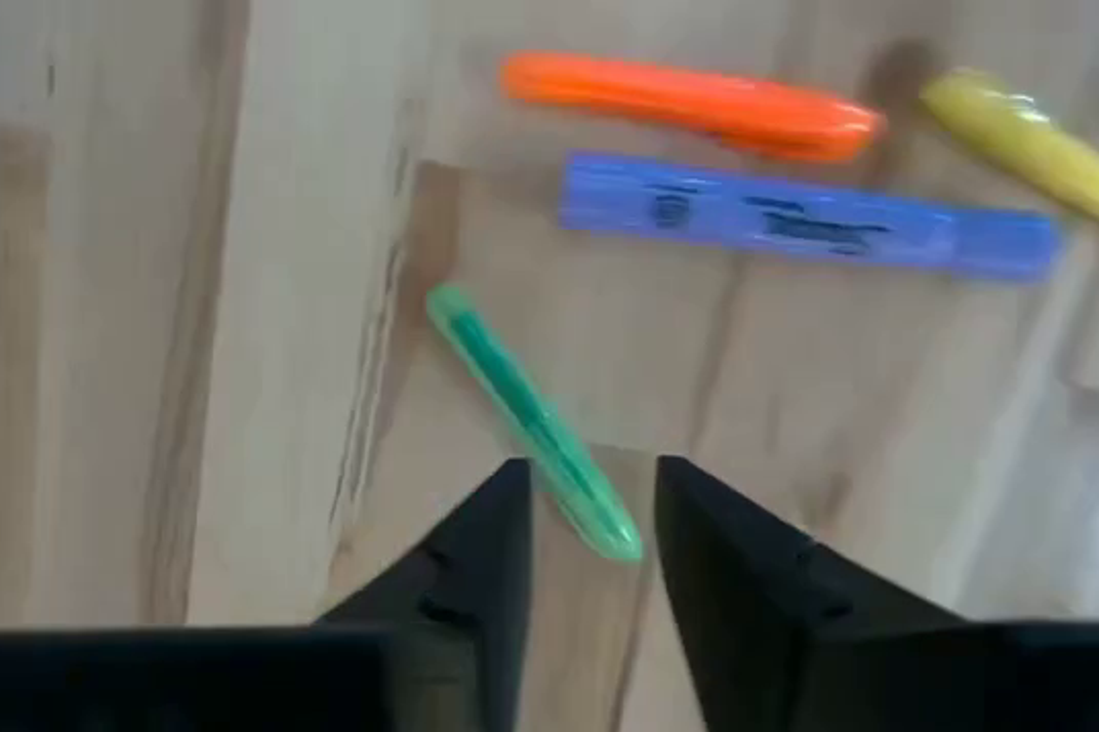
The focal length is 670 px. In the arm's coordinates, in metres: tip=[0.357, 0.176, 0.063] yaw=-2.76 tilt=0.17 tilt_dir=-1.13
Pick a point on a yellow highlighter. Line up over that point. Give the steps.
Yellow highlighter: pixel (991, 115)
Spot straight below the gripper: (579, 392)
Error right in the image ≈ 0.098 m
Error up in the image ≈ 0.070 m
Image right, in the arm's axes = (cos(yaw), sin(yaw)) = (cos(-2.76), sin(-2.76)) = (-0.928, -0.372)
Image up, in the arm's axes = (-sin(yaw), cos(yaw)) = (0.372, -0.928)
Move = error right · image right + error up · image up = 0.098 · (-0.928, -0.372) + 0.070 · (0.372, -0.928) = (-0.065, -0.101) m
New position = tip + move = (0.357, 0.176) + (-0.065, -0.101) = (0.292, 0.075) m
Length of the move = √((-0.065)² + (-0.101)²) = 0.120 m
Lined up before the move (within 0.02 m)? 0.120 ≥ 0.02, so no
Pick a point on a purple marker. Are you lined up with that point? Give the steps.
Purple marker: pixel (632, 195)
Spot straight below the gripper: (579, 392)
Error right in the image ≈ 0.011 m
Error up in the image ≈ 0.049 m
Image right, in the arm's axes = (cos(yaw), sin(yaw)) = (cos(-2.76), sin(-2.76)) = (-0.928, -0.372)
Image up, in the arm's axes = (-sin(yaw), cos(yaw)) = (0.372, -0.928)
Move = error right · image right + error up · image up = 0.011 · (-0.928, -0.372) + 0.049 · (0.372, -0.928) = (0.008, -0.050) m
New position = tip + move = (0.357, 0.176) + (0.008, -0.050) = (0.365, 0.126) m
Length of the move = √(0.008² + (-0.050)²) = 0.051 m
Lined up (within 0.02 m)? 0.051 ≥ 0.02, so no
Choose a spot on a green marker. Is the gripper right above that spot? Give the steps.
Green marker: pixel (587, 495)
Spot straight below the gripper: (579, 392)
Error right in the image ≈ 0.003 m
Error up in the image ≈ -0.027 m
Image right, in the arm's axes = (cos(yaw), sin(yaw)) = (cos(-2.76), sin(-2.76)) = (-0.928, -0.372)
Image up, in the arm's axes = (-sin(yaw), cos(yaw)) = (0.372, -0.928)
Move = error right · image right + error up · image up = 0.003 · (-0.928, -0.372) + (-0.027) · (0.372, -0.928) = (-0.013, 0.024) m
New position = tip + move = (0.357, 0.176) + (-0.013, 0.024) = (0.344, 0.200) m
Length of the move = √((-0.013)² + 0.024²) = 0.027 m
Lined up (within 0.02 m)? 0.027 ≥ 0.02, so no
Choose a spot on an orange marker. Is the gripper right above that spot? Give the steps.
Orange marker: pixel (782, 122)
Spot straight below the gripper: (579, 392)
Error right in the image ≈ 0.046 m
Error up in the image ≈ 0.067 m
Image right, in the arm's axes = (cos(yaw), sin(yaw)) = (cos(-2.76), sin(-2.76)) = (-0.928, -0.372)
Image up, in the arm's axes = (-sin(yaw), cos(yaw)) = (0.372, -0.928)
Move = error right · image right + error up · image up = 0.046 · (-0.928, -0.372) + 0.067 · (0.372, -0.928) = (-0.018, -0.079) m
New position = tip + move = (0.357, 0.176) + (-0.018, -0.079) = (0.339, 0.097) m
Length of the move = √((-0.018)² + (-0.079)²) = 0.081 m
Lined up (within 0.02 m)? 0.081 ≥ 0.02, so no
